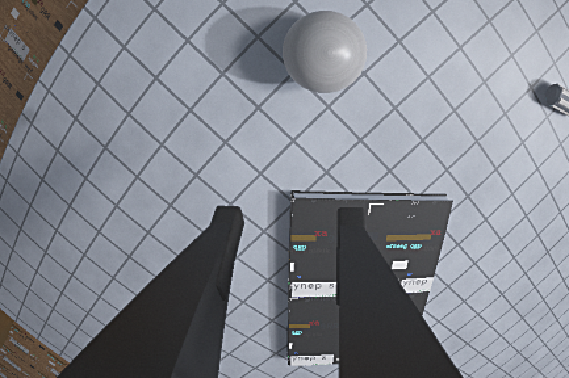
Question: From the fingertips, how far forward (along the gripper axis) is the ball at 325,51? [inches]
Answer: 4.6in

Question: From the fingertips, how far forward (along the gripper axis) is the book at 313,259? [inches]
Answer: 4.0in

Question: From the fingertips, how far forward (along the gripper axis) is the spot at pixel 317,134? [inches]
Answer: 5.9in

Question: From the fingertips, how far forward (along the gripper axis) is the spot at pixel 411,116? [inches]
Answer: 6.5in

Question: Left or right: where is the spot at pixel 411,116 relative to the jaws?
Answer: right

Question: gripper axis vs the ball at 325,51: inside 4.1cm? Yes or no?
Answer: yes

